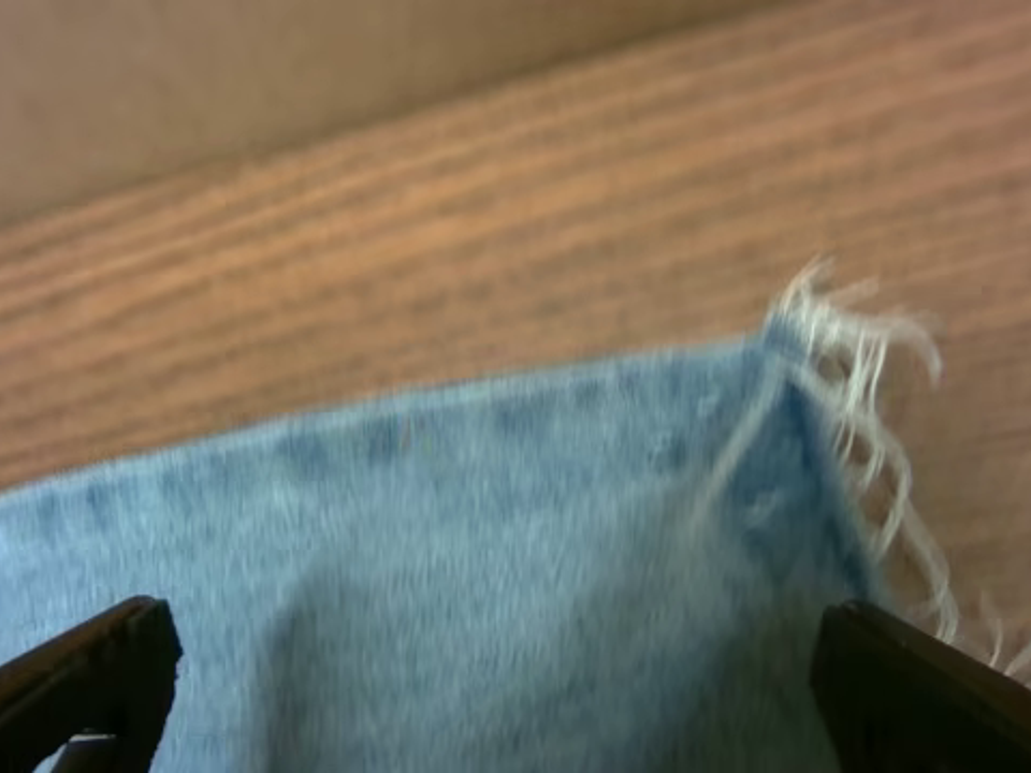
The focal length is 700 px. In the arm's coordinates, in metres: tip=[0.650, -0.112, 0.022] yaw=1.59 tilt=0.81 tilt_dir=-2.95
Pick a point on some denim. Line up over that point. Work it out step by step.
Denim: pixel (473, 576)
Spot straight below the gripper: (520, 641)
Error right in the picture ≈ -0.008 m
Error up in the picture ≈ 0.011 m
Picture right, in the arm's axes = (cos(yaw), sin(yaw)) = (cos(1.59), sin(1.59)) = (-0.019, 1.000)
Picture up, in the arm's axes = (-sin(yaw), cos(yaw)) = (-1.000, -0.019)
Move = error right * picture right + error up * picture up = -0.008 * (-0.019, 1.000) + 0.011 * (-1.000, -0.019) = (-0.011, -0.008) m
New position = tip + move = (0.650, -0.112) + (-0.011, -0.008) = (0.639, -0.120) m
Length of the move = sqrt((-0.011)^2 + (-0.008)^2) = 0.014 m
Lined up before the move (within 0.02 m)? 0.014 < 0.02, so yes
